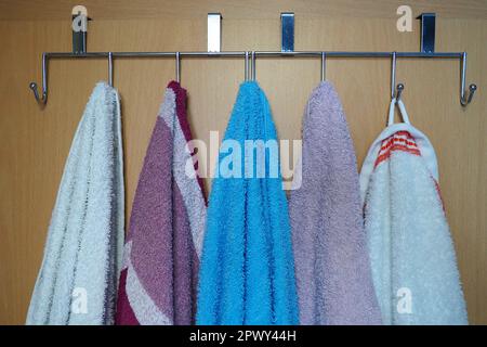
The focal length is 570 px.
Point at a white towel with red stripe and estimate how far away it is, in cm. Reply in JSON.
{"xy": [408, 229], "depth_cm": 66.3}
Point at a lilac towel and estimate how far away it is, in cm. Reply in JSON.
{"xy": [330, 222], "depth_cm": 66.3}
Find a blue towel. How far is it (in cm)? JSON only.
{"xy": [248, 229], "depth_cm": 65.4}
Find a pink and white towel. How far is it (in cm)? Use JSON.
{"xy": [163, 227], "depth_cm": 65.6}
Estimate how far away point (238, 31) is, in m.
0.740
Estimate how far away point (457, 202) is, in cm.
74.2
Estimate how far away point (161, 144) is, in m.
0.674
